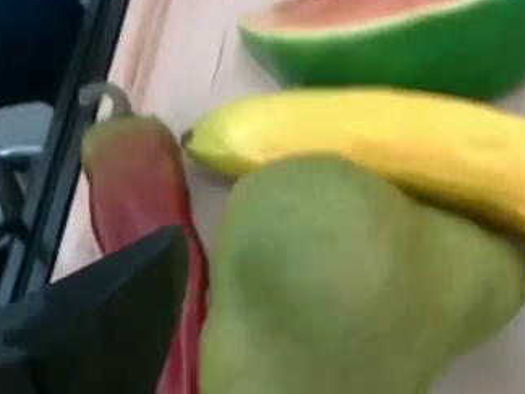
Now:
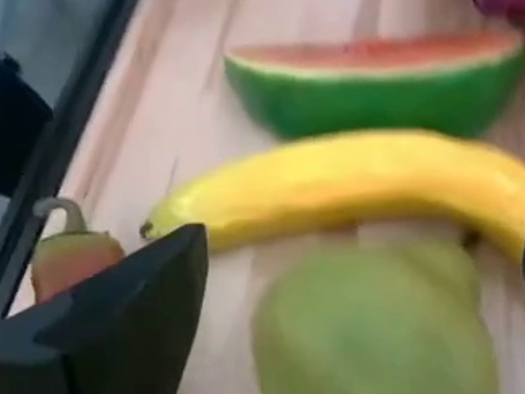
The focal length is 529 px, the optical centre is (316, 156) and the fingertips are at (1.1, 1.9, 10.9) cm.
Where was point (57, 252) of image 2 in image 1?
[108, 136]
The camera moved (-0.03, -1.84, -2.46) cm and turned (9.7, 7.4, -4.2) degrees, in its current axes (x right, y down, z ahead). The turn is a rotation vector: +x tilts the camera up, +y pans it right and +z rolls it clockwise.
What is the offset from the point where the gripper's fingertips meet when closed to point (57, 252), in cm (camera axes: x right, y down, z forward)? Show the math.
Same point in image 1: (108, 136)
Lens distortion: small
Corrected for the turn = (108, 136) rotated by (-9.7, -7.4, 4.2) degrees = (22, 209)
Shift in y = 209 - 252 = -43 px
Pixels from centre = 209 - 156 = 53 px
Depth = (focal length * move down - pixels from centre * move ahead) / shift = (529 * (-1.84) - 53 * (-2.46)) / (-43) = (-973.36 - (-130.38)) / (-43) = -842.98 / (-43) = 19.6 cm
Right of the camera = (x - centre x) * depth / focal length = (57 - 316) * 19.6 / 529 = -9.6 cm
Down from the camera = (y - centre y) * depth / focal length = (252 - 156) * 19.6 / 529 = 3.6 cm
From the fingertips = (right, down, depth) - fingertips = (-9.6, 3.6, 19.6) - (1.1, 1.9, 10.9) = (-10.7, 1.7, 8.7) cm
Would closing now pinch that exact spot? no
